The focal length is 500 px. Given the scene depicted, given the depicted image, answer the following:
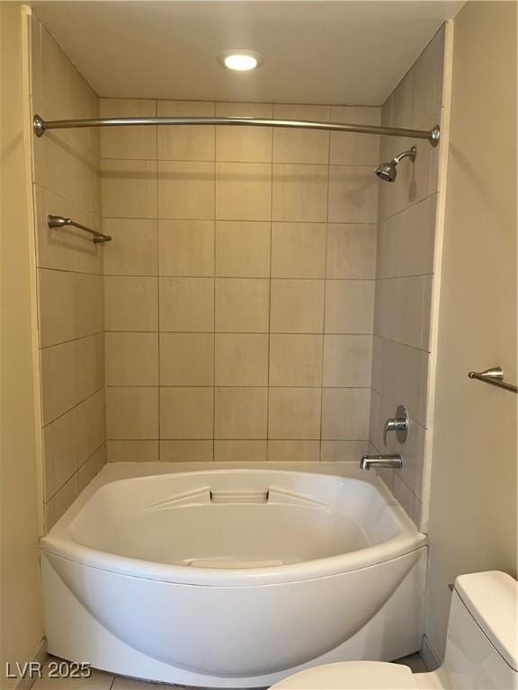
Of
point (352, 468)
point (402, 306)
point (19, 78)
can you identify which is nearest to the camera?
point (19, 78)

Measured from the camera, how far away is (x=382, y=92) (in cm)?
224

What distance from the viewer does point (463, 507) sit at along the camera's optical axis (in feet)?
5.08

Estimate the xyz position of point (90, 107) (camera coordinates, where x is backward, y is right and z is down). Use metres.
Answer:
(-2.22, -0.75, -1.05)

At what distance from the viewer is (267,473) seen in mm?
2400

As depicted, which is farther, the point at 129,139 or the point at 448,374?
the point at 129,139

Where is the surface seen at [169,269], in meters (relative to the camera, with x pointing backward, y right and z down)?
(-2.44, -0.43, -0.37)

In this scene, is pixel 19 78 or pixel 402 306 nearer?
pixel 19 78

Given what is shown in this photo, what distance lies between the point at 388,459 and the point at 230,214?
1336mm

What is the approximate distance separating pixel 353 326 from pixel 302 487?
2.70ft

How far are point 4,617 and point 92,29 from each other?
1930 mm

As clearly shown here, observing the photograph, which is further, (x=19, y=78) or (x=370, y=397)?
(x=370, y=397)

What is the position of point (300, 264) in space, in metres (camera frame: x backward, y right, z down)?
(-2.46, 0.21, -0.39)

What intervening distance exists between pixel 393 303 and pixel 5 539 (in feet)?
5.55

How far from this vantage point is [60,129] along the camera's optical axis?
1.88m

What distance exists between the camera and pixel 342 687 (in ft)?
4.01

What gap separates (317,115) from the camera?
7.87 ft

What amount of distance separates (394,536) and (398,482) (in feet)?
0.83

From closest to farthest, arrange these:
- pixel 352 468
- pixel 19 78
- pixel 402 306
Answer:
pixel 19 78, pixel 402 306, pixel 352 468

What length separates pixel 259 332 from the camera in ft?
8.19

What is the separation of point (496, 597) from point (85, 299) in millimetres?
1816

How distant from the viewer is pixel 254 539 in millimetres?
2350

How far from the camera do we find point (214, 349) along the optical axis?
2.49 metres
